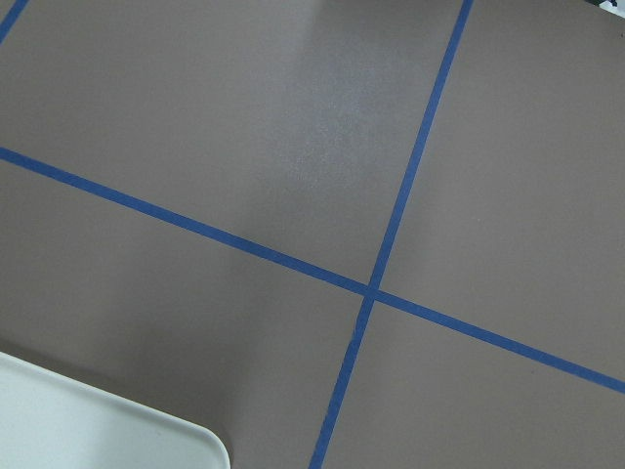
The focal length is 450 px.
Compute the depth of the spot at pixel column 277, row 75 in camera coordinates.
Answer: 44.0 centimetres
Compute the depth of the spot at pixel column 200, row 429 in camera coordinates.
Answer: 35.5 centimetres
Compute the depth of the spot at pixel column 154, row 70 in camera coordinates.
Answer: 42.4 centimetres
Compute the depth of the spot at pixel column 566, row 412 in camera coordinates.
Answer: 40.6 centimetres
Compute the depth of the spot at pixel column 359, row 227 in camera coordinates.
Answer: 41.8 centimetres
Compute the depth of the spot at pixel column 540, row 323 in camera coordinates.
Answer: 42.1 centimetres
